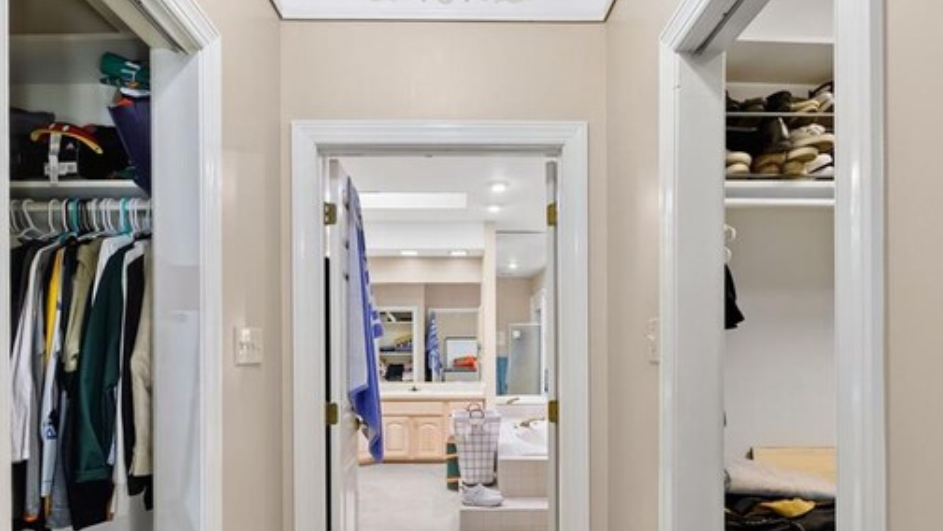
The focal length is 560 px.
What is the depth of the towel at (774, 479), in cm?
181.5
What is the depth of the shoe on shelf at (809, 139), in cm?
178.5
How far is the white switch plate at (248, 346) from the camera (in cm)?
179.7
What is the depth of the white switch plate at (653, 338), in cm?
164.7
